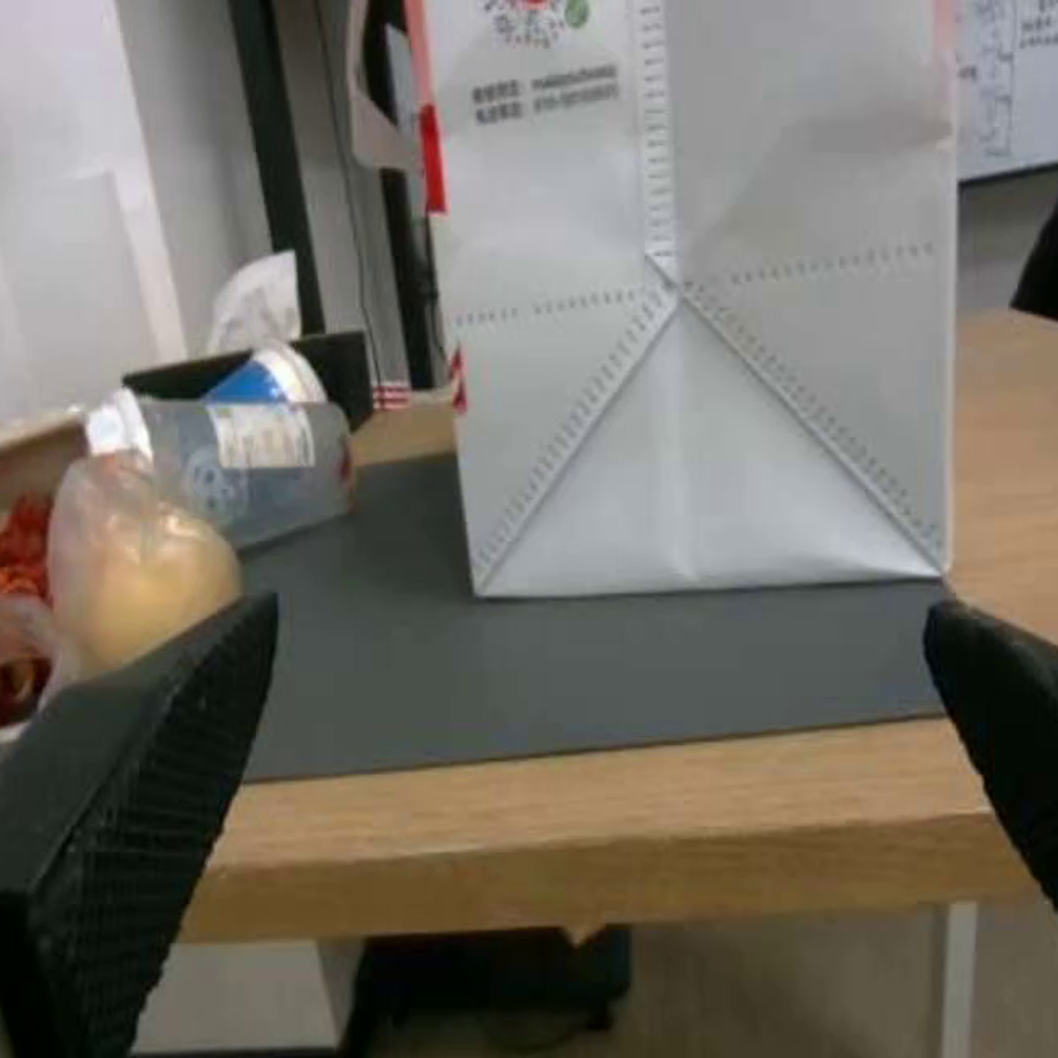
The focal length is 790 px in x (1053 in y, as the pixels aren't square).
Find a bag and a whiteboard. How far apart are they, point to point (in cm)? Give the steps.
Bag: pixel (692, 229), depth ≈ 28.2 cm
Whiteboard: pixel (1028, 51), depth ≈ 213.8 cm
Gap across the image ≈ 165.8 cm
Depth gap = 213.8 - 28.2 = 185.6 cm
Distance = sqrt(gap across the image^2 + depth gap^2) = sqrt(165.8^2 + 185.6^2) = 248.9 cm
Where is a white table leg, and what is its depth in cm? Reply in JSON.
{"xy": [958, 1011], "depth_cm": 84.2}
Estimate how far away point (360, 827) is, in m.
0.216
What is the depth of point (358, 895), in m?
0.207
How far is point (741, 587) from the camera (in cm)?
30.1
